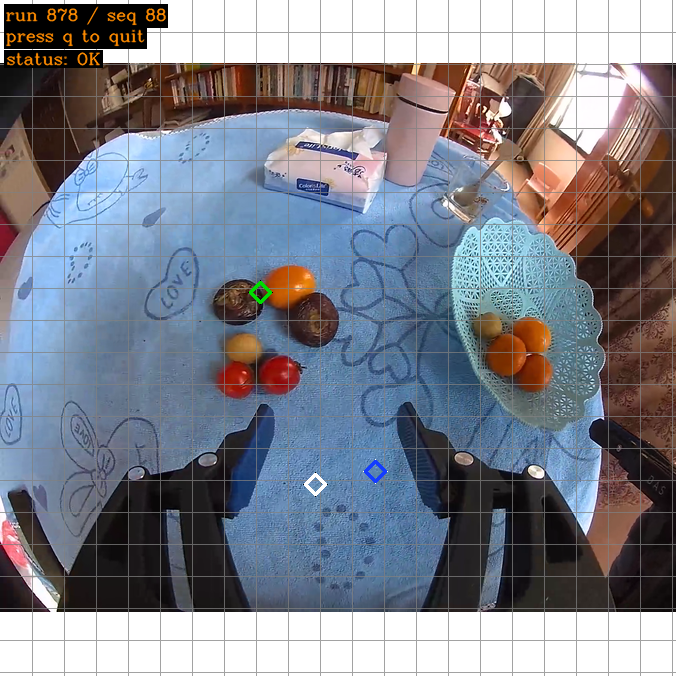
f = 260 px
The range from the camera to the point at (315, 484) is 171 millimeters.
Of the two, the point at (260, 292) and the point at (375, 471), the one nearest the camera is the point at (375, 471).
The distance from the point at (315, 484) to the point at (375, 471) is 46 millimeters.
